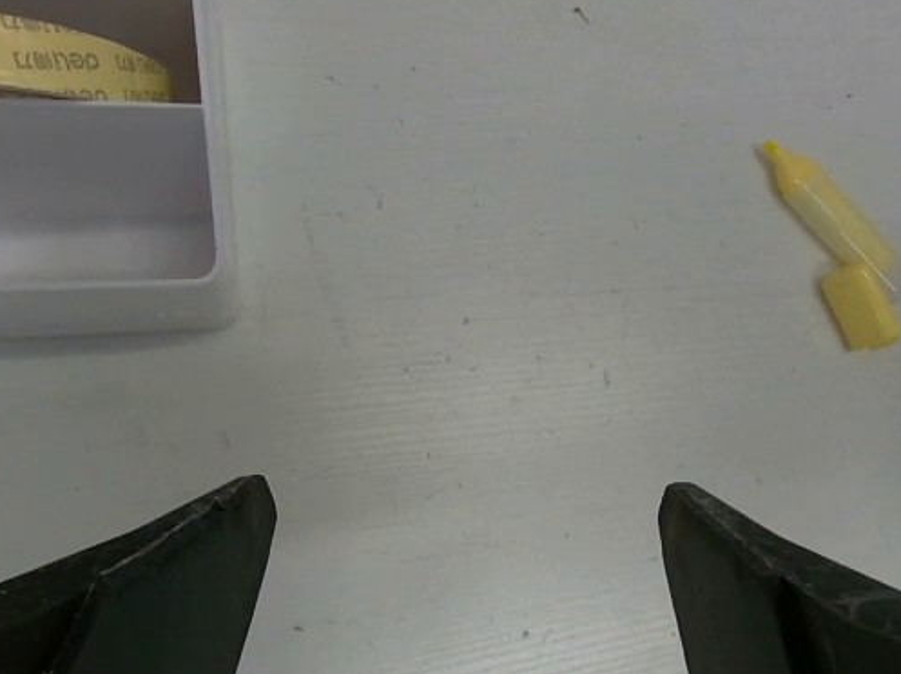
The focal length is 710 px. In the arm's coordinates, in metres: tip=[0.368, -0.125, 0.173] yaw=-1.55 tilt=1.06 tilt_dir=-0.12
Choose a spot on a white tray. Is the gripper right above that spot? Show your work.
White tray: at (77, 218)
Going straight down, the gripper lands at: (386, 513)
Error right in the picture ≈ -0.125 m
Error up in the picture ≈ 0.111 m
Picture right, in the arm's axes = (cos(yaw), sin(yaw)) = (cos(-1.55), sin(-1.55)) = (0.021, -1.000)
Picture up, in the arm's axes = (-sin(yaw), cos(yaw)) = (1.000, 0.021)
Move = error right × picture right + error up × picture up = -0.125 × (0.021, -1.000) + 0.111 × (1.000, 0.021) = (0.108, 0.127) m
New position = tip + move = (0.368, -0.125) + (0.108, 0.127) = (0.476, 0.002) m
Distance to move = √(0.108² + 0.127²) = 0.167 m
Lined up (within 0.02 m)? 0.167 ≥ 0.02, so no
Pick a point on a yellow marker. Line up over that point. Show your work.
Yellow marker: at (867, 317)
Going straight down, the gripper lands at: (386, 513)
Error right in the picture ≈ 0.226 m
Error up in the picture ≈ 0.094 m
Picture right, in the arm's axes = (cos(yaw), sin(yaw)) = (cos(-1.55), sin(-1.55)) = (0.021, -1.000)
Picture up, in the arm's axes = (-sin(yaw), cos(yaw)) = (1.000, 0.021)
Move = error right × picture right + error up × picture up = 0.226 × (0.021, -1.000) + 0.094 × (1.000, 0.021) = (0.099, -0.224) m
New position = tip + move = (0.368, -0.125) + (0.099, -0.224) = (0.467, -0.349) m
Distance to move = √(0.099² + (-0.224)²) = 0.245 m
Lined up to begin with (within 0.02 m)? 0.245 ≥ 0.02, so no
